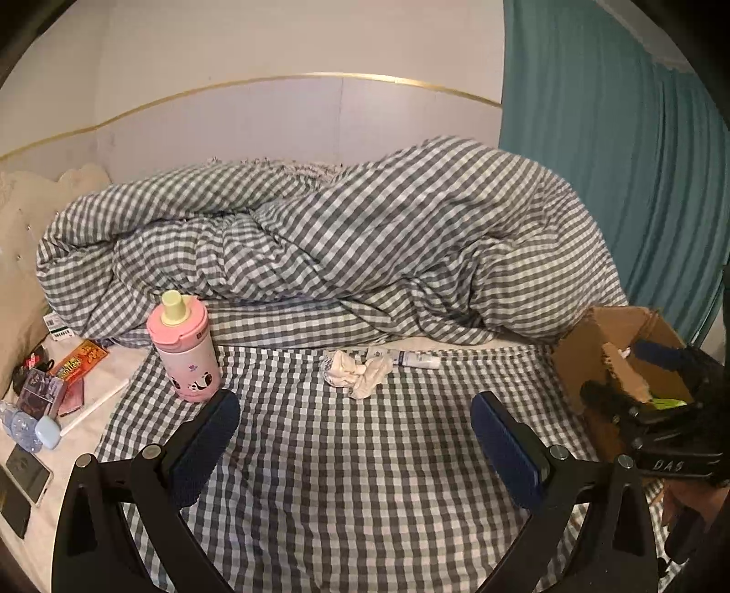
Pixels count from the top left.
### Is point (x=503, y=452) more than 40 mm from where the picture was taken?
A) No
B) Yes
B)

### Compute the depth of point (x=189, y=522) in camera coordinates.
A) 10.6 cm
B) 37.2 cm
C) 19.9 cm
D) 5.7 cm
C)

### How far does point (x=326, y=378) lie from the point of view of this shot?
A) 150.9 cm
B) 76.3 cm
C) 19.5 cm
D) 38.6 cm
D)

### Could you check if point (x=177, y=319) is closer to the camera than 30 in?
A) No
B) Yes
B)

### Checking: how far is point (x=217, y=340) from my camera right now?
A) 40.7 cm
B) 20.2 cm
A)

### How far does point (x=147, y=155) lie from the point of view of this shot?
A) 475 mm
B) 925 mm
B)

